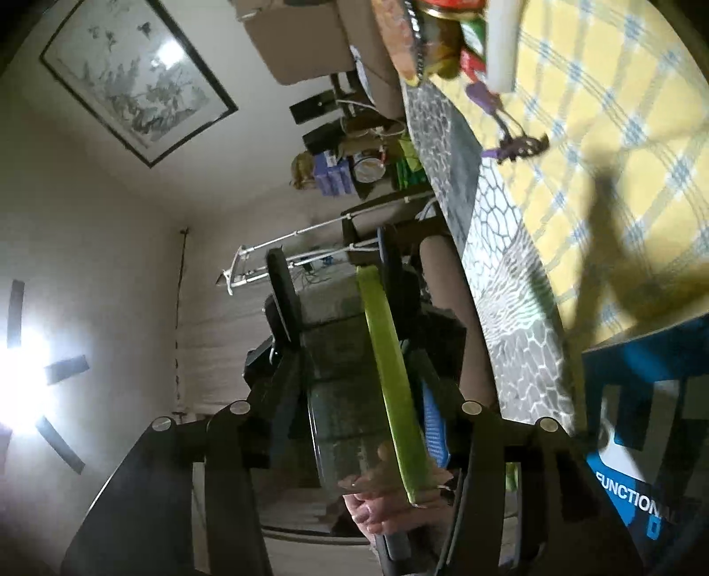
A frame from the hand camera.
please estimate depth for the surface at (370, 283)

Roughly 0.114 metres from the viewpoint.

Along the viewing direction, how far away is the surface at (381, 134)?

About 1.234 metres from the camera.

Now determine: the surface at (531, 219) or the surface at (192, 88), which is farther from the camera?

That's the surface at (192, 88).

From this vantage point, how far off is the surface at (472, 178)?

The surface at (472, 178) sits about 0.313 metres away.

